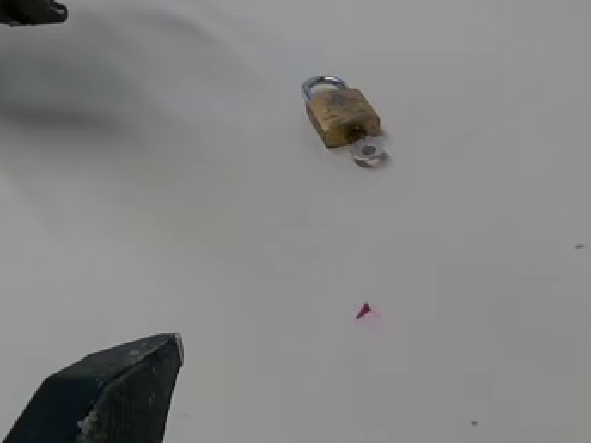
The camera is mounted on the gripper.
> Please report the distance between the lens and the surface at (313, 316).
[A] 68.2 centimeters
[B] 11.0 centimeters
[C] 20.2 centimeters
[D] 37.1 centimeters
C
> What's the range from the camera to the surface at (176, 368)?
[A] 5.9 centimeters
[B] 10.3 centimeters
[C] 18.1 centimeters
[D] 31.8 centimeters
B
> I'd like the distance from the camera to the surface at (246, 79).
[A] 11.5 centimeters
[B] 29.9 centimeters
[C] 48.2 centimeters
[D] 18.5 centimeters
B
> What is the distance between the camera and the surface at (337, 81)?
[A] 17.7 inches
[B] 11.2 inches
B
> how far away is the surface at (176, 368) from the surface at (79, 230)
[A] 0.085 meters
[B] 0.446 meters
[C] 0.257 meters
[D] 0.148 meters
D
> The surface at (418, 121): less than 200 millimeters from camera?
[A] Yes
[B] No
B
